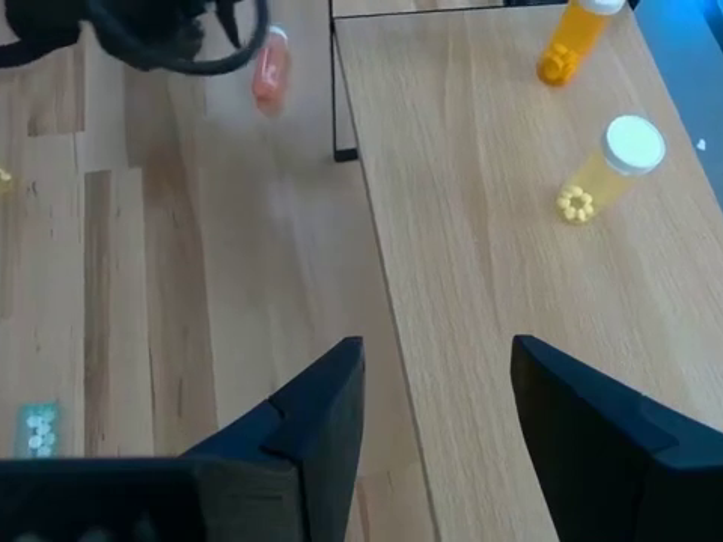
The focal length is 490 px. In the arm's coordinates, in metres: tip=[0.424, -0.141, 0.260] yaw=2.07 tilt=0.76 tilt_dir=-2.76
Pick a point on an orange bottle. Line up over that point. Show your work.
Orange bottle: pixel (573, 39)
Where the gripper would land: (375, 437)
Error right in the image ~ 0.092 m
Error up in the image ~ 0.195 m
Image right, in the arm's axes = (cos(yaw), sin(yaw)) = (cos(2.07), sin(2.07)) = (-0.479, 0.878)
Image up, in the arm's axes = (-sin(yaw), cos(yaw)) = (-0.878, -0.479)
Move = error right * image right + error up * image up = 0.092 * (-0.479, 0.878) + 0.195 * (-0.878, -0.479) = (-0.215, -0.013) m
New position = tip + move = (0.424, -0.141) + (-0.215, -0.013) = (0.209, -0.154) m
Length of the move = sqrt((-0.215)**2 + (-0.013)**2) = 0.215 m
Lined up before moving (within 0.02 m)? 0.215 >= 0.02, so no
